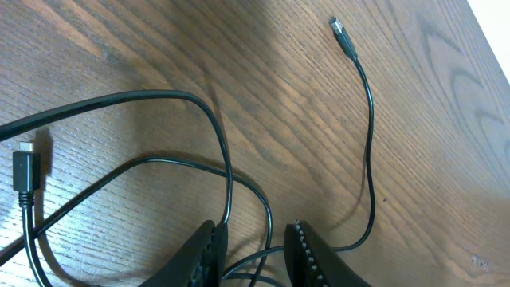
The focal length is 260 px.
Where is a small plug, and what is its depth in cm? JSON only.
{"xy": [343, 37], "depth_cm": 25.3}
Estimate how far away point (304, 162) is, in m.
0.247
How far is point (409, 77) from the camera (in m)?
0.317
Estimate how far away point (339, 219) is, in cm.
27.7
